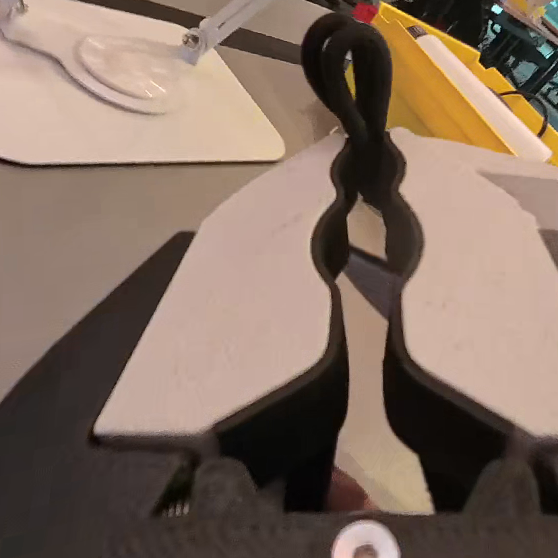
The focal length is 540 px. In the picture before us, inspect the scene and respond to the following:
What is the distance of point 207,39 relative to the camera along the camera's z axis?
1.369 feet

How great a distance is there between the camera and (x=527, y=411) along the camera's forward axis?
6.5cm

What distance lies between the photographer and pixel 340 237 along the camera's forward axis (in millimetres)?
103

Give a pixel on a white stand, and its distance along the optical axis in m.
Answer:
(86, 95), 0.346 m

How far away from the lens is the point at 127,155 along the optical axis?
33.2 centimetres

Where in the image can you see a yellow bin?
[457,88]

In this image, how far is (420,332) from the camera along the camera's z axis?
0.07m

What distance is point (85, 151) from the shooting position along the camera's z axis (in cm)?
31.6
